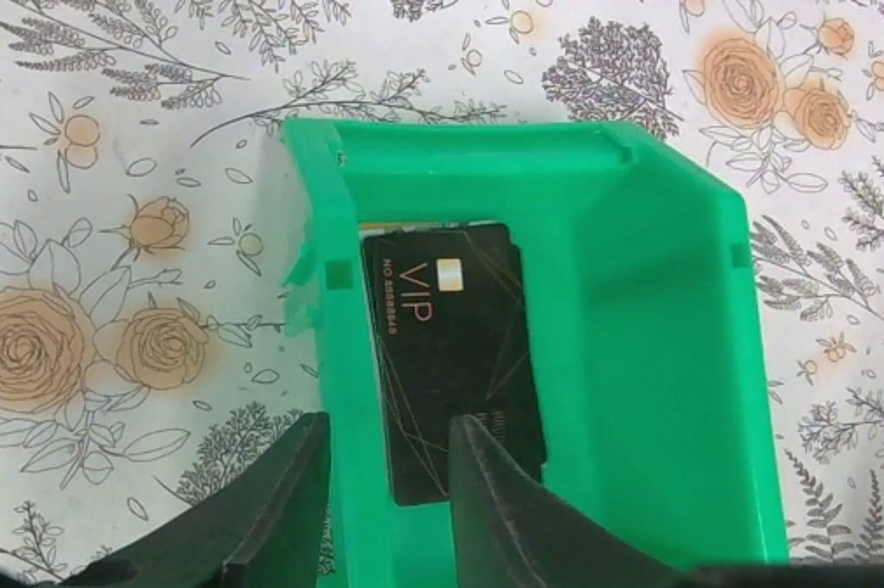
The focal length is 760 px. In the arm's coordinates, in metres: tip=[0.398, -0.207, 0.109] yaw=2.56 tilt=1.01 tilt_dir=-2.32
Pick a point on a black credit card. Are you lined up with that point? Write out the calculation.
Black credit card: at (445, 289)
Spot straight below the gripper: (361, 430)
Error right in the image ~ 0.044 m
Error up in the image ~ 0.047 m
Image right, in the arm's axes = (cos(yaw), sin(yaw)) = (cos(2.56), sin(2.56)) = (-0.836, 0.549)
Image up, in the arm's axes = (-sin(yaw), cos(yaw)) = (-0.549, -0.836)
Move = error right * image right + error up * image up = 0.044 * (-0.836, 0.549) + 0.047 * (-0.549, -0.836) = (-0.063, -0.015) m
New position = tip + move = (0.398, -0.207) + (-0.063, -0.015) = (0.335, -0.222) m
Distance to move = sqrt((-0.063)**2 + (-0.015)**2) = 0.065 m
Lined up (within 0.02 m)? 0.065 >= 0.02, so no
